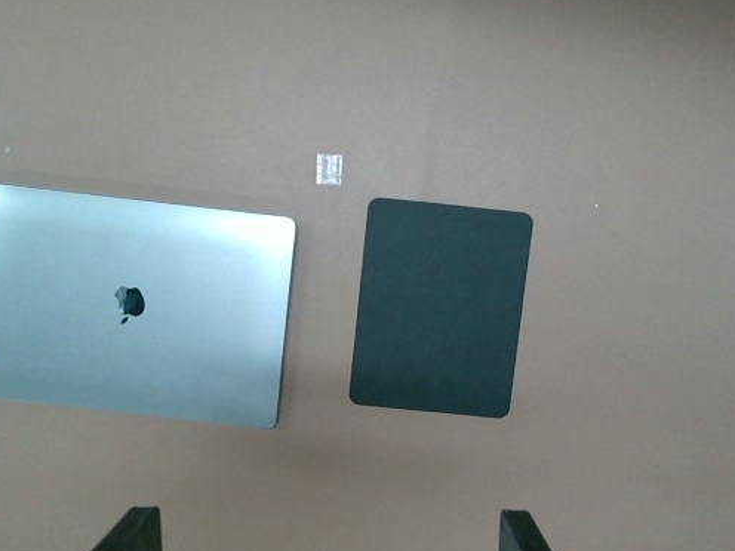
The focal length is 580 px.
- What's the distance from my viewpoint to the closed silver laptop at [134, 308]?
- Approximately 56.5 centimeters.
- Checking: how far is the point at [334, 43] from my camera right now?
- Approximately 56.3 centimeters.
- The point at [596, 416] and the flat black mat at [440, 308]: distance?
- Approximately 19.5 centimeters.
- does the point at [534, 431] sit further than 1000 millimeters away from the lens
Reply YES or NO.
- NO.
